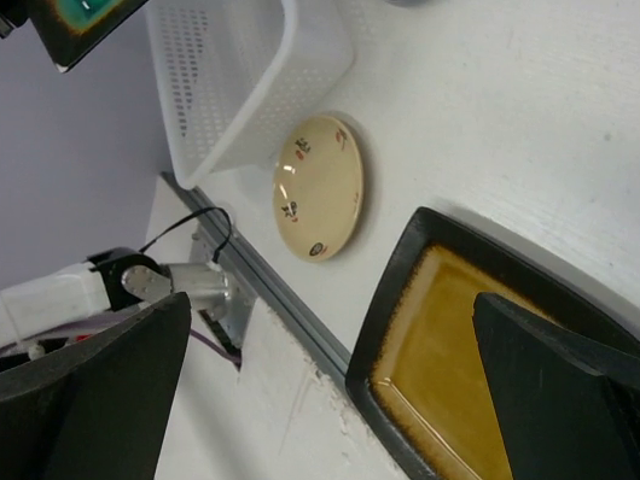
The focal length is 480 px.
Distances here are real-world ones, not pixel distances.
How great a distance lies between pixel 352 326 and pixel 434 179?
16.7 centimetres

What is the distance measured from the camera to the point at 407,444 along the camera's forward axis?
1.246ft

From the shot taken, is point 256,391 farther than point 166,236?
No

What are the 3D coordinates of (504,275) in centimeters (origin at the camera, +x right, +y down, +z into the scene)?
(12.3, 2.4, 31.2)

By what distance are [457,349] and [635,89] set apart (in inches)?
8.26

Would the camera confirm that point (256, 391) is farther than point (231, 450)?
No

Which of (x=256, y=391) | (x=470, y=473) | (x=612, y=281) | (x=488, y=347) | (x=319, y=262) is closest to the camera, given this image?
(x=488, y=347)

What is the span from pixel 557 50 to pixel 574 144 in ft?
0.214

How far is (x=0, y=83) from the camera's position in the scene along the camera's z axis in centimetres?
67.4

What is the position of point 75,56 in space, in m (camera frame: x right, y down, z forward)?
(-0.218, -0.164, 0.423)

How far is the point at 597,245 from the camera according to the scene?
28.6 centimetres

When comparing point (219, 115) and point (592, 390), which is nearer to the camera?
point (592, 390)

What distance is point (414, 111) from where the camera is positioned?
0.402m

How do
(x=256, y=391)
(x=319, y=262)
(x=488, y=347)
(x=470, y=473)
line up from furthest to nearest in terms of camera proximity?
1. (x=256, y=391)
2. (x=319, y=262)
3. (x=470, y=473)
4. (x=488, y=347)

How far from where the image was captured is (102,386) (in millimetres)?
95

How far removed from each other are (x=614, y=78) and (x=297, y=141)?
31.5 centimetres

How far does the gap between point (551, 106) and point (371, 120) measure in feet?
0.571

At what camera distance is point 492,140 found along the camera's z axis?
344 mm

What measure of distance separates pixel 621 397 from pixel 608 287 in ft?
0.803

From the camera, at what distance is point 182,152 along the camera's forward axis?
0.560 metres

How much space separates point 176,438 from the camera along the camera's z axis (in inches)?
31.73

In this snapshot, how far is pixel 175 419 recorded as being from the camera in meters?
0.812

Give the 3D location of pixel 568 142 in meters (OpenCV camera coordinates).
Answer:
(0.161, -0.063, 0.300)
